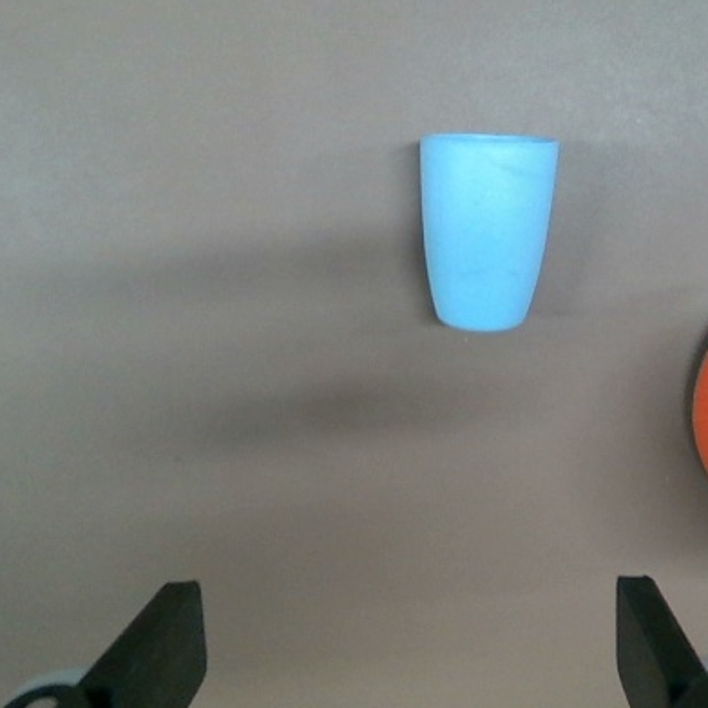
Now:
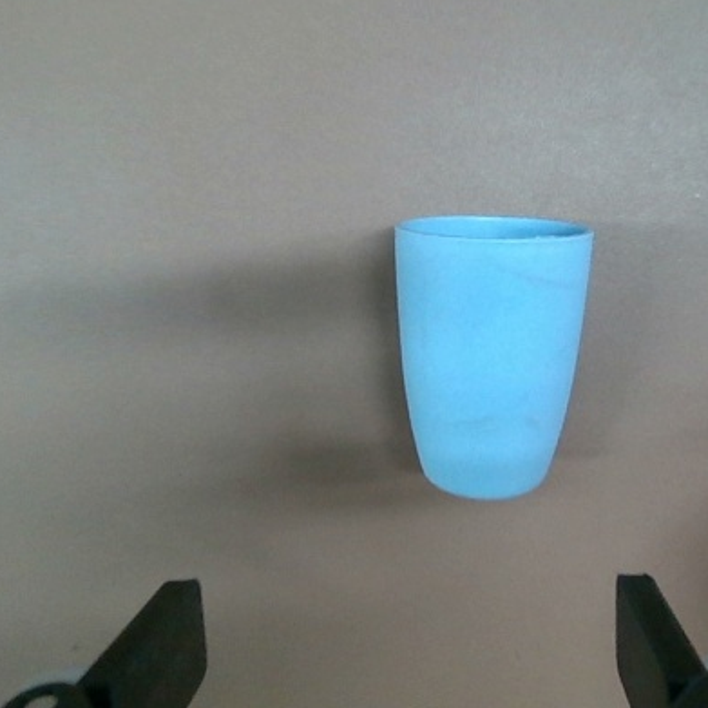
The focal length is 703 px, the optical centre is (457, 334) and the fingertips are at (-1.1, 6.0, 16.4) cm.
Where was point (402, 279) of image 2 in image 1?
[425, 173]
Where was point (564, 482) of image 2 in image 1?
[538, 331]
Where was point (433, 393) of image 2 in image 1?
[445, 253]
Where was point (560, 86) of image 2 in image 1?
[539, 37]
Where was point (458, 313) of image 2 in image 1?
[463, 195]
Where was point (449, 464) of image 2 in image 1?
[455, 304]
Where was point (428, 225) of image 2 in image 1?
[443, 136]
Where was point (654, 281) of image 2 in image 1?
[606, 185]
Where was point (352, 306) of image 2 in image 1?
[387, 202]
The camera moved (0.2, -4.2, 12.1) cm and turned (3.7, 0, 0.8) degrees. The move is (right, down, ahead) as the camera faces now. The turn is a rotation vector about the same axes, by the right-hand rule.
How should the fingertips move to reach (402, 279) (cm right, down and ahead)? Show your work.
Match in image 1: (425, 173)
Lens distortion: small
Corrected for the turn = (425, 173) rotated by (-3.7, 0, -0.8) degrees = (423, 221)
Disparity in y = 221 − 279 = -58 px
Pixels from centre = 221 − 334 = -113 px
Depth = (focal length × move down − pixels from centre × move ahead) ÷ disparity = (703 × (-4.2) − (-113) × 12.1) ÷ (-58) = (-2952.6 − (-1367.3)) ÷ (-58) = -1585.3 ÷ (-58) = 27.3 cm
Right of the camera = (x − centre x) × depth ÷ focal length = (402 − 457) × 27.3 ÷ 703 = -2.1 cm
Down from the camera = (y − centre y) × depth ÷ focal length = (279 − 334) × 27.3 ÷ 703 = -2.1 cm
Offset = (right, down, depth) − fingertips = (-2.1, -2.1, 27.3) − (-1.1, 6.0, 16.4) = (-1.0, -8.1, 10.9) cm
Between the fingers? no
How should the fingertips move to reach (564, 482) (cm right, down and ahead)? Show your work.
Match in image 1: (538, 331)
Lens distortion: small
Corrected for the turn = (538, 331) rotated by (-3.7, 0, -0.8) degrees = (538, 375)
Disparity in y = 375 − 482 = -107 px
Pixels from centre = 375 − 334 = 41 px
Depth = (focal length × move down − pixels from centre × move ahead) ÷ disparity = (703 × (-4.2) − 41 × 12.1) ÷ (-107) = (-2952.6 − 496.1) ÷ (-107) = -3448.7 ÷ (-107) = 32.2 cm
Right of the camera = (x − centre x) × depth ÷ focal length = (564 − 457) × 32.2 ÷ 703 = 4.9 cm
Down from the camera = (y − centre y) × depth ÷ focal length = (482 − 334) × 32.2 ÷ 703 = 6.8 cm
Offset = (right, down, depth) − fingertips = (4.9, 6.8, 32.2) − (-1.1, 6.0, 16.4) = (6.0, 0.8, 15.8) cm
Between the fingers? no
